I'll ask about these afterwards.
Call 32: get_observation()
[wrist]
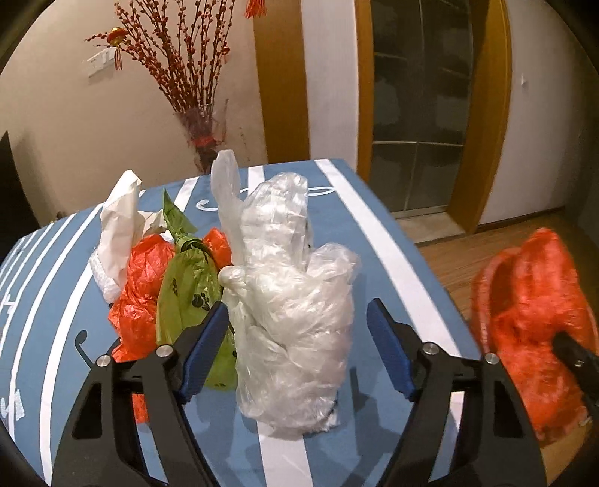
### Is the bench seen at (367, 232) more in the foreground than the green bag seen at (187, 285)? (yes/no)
no

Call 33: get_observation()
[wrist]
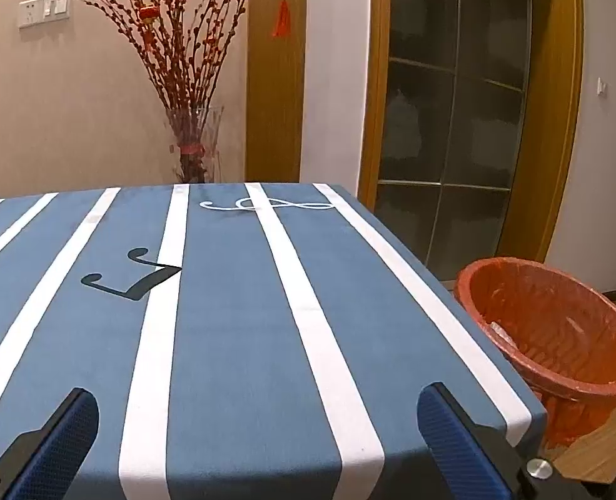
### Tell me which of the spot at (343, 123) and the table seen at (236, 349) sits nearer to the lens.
Closer: the table seen at (236, 349)

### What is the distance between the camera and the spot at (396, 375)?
27.9 cm from the camera.

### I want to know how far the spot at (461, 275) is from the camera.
Looks like 46.3 cm.

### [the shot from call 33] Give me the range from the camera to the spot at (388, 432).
The camera is 22.6 cm from the spot at (388, 432).

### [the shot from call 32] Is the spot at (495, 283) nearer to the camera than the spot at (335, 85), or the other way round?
Should be the spot at (495, 283).

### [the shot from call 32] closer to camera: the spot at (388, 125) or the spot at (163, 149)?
Going with the spot at (163, 149).

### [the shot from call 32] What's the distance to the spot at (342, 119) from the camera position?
That's 77.2 cm.

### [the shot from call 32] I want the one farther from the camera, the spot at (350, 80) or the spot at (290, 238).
My answer is the spot at (350, 80).

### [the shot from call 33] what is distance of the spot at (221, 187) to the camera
Approximately 67.7 cm.

